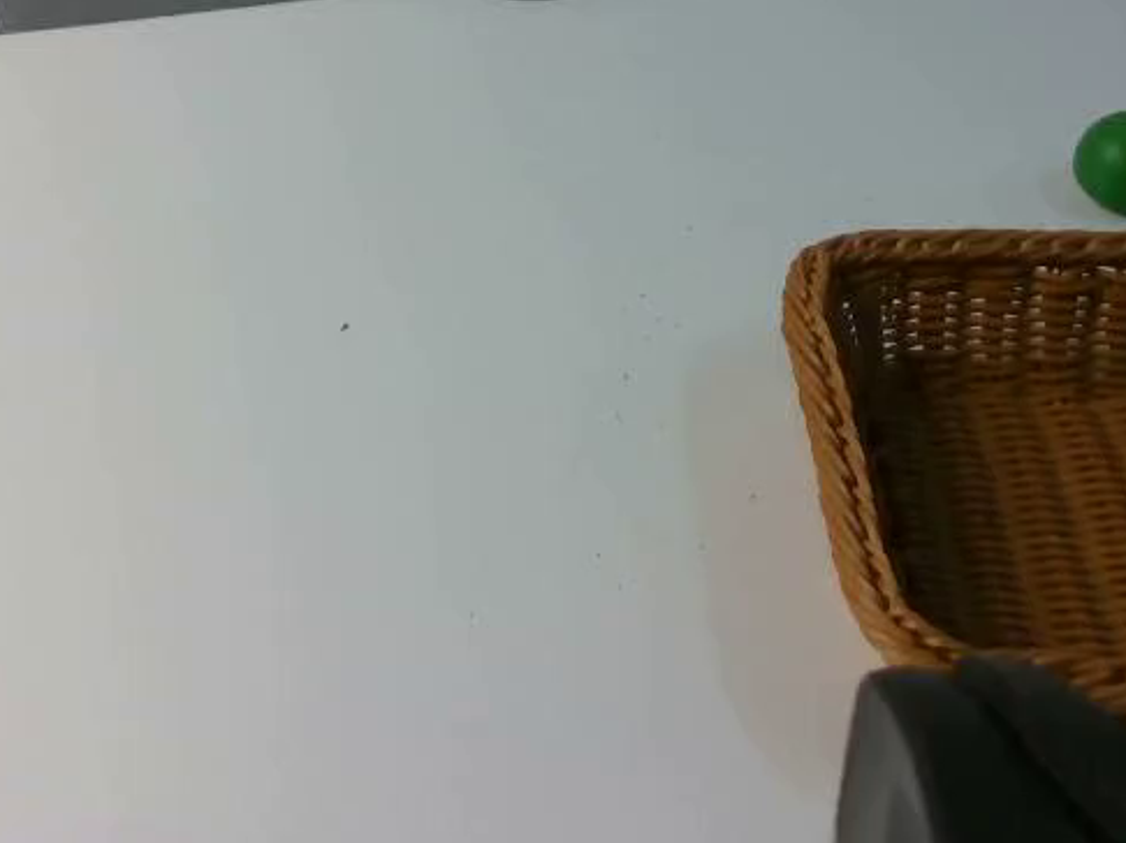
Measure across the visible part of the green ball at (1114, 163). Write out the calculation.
Physical size ≈ 4.4 cm
Edges: (1114, 114), (1114, 211)
Size in the image = 211 − 114 = 97 px
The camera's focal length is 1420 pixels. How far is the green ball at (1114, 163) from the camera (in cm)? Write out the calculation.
Depth = focal length × physical size / size in the image = 1420 × 4.4 / 97 = 64.4 cm
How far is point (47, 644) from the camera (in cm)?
48.5
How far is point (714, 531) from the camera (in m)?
0.506
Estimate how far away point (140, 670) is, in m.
0.476
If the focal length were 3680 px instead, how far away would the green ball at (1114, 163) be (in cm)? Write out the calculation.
Depth = focal length × physical size / size in the image = 3680 × 4.4 / 97 = 166.9 cm
